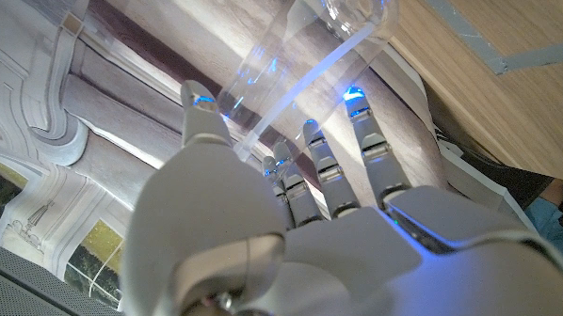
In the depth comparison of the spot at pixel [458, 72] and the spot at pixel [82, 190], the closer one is the spot at pixel [458, 72].
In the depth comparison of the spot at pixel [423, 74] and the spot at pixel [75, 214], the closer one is the spot at pixel [423, 74].
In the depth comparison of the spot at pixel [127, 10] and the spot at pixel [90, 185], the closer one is the spot at pixel [127, 10].
